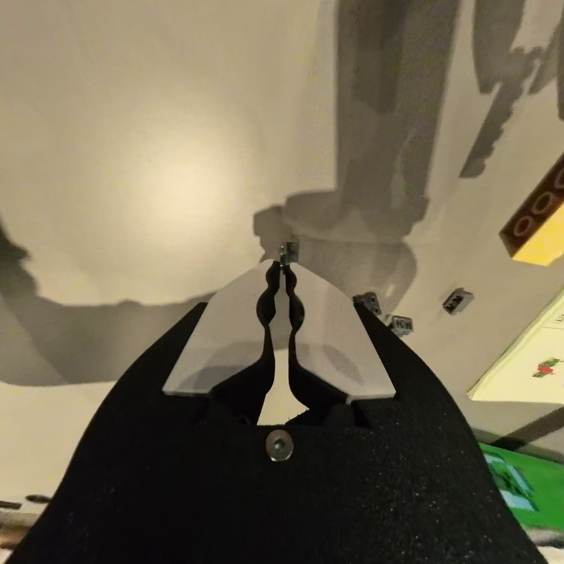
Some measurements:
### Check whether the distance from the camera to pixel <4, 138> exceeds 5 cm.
yes

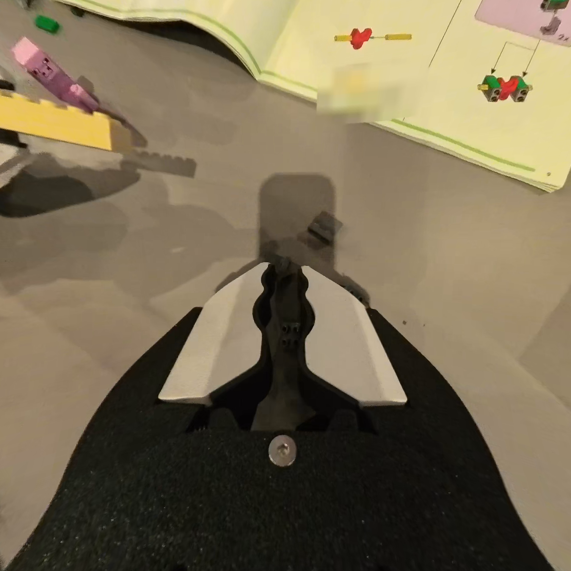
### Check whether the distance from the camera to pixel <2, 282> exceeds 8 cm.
yes

